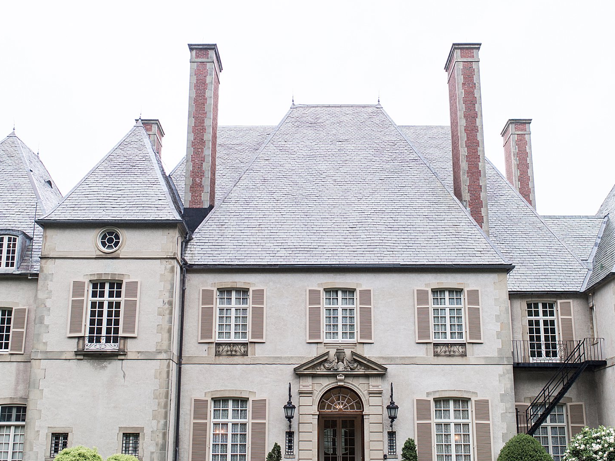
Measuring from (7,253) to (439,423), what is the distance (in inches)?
546

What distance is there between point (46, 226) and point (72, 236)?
2.61 feet

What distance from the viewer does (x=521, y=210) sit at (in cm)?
2690

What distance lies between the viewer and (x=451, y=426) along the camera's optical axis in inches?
845

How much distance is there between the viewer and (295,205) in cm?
2429

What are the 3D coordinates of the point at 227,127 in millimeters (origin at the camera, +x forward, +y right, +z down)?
(30384, -3152, -4077)

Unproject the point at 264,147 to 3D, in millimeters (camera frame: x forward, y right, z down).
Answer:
(26183, -1475, -2827)

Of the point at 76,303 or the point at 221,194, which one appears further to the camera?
the point at 221,194

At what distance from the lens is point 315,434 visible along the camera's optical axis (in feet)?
69.6

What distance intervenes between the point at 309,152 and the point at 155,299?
784cm

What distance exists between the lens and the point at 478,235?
23218mm

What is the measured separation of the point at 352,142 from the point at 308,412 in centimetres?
969

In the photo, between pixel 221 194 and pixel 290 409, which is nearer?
pixel 290 409

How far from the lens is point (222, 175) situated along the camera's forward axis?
27439mm

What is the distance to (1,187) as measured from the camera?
25854mm

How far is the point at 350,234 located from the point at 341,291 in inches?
75.7

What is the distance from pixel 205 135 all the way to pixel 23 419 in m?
10.2

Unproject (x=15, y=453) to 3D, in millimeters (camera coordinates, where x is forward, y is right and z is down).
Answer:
(21945, -8278, 6325)

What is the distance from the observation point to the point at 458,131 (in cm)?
2526

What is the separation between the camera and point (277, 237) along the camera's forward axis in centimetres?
2325
